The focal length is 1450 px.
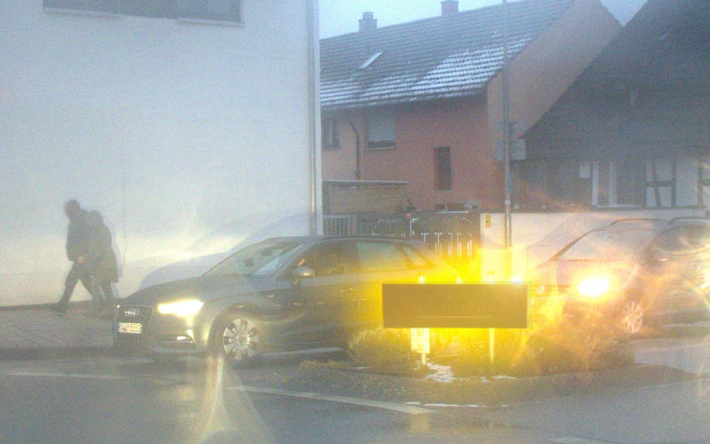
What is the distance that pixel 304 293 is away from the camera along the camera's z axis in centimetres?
1548

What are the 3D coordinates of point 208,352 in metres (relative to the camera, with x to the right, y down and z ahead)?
(-1.51, 1.33, 14.86)

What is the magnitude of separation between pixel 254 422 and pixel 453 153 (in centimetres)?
3973

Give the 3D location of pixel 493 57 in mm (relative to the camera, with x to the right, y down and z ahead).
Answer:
(4793, -5649, 50211)

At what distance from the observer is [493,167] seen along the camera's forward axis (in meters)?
48.0

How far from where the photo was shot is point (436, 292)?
42.9ft

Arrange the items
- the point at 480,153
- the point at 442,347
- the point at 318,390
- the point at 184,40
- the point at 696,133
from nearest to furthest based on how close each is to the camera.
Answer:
the point at 318,390
the point at 442,347
the point at 184,40
the point at 696,133
the point at 480,153

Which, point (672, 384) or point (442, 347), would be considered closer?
point (672, 384)

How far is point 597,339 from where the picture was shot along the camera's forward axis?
1319cm

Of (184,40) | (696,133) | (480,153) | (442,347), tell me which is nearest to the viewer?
(442,347)

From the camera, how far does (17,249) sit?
867 inches

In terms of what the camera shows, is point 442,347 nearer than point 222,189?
Yes

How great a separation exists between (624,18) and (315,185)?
27.7 metres

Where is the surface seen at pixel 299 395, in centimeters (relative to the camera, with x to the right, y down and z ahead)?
(-48, 150, 1262)

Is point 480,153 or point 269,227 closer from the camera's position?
point 269,227

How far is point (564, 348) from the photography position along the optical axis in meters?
13.2

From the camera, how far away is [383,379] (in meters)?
12.7

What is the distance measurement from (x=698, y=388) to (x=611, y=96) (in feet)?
106

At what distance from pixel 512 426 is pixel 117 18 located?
13999mm

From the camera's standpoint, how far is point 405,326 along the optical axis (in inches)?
513

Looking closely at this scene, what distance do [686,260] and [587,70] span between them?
31.4 metres

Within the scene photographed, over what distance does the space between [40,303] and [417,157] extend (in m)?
30.3

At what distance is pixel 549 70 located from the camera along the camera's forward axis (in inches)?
1913
